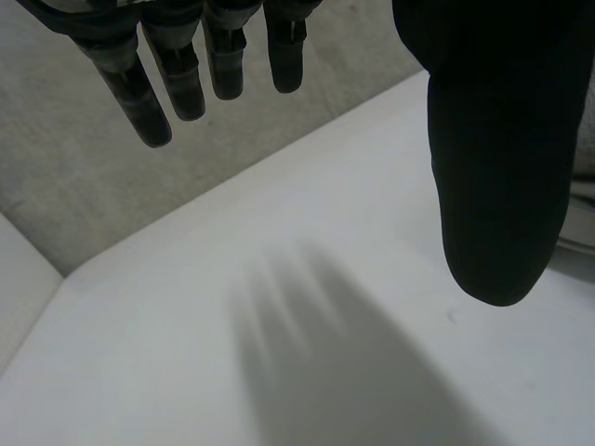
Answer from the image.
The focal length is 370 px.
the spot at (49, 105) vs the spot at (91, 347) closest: The spot at (91, 347)
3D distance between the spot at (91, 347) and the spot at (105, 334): 0.6 inches
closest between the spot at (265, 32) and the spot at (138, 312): The spot at (138, 312)
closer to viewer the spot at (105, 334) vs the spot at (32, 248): The spot at (105, 334)
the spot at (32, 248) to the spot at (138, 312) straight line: 13.8 inches
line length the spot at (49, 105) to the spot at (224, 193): 11.5 inches
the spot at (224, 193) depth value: 23.5 inches
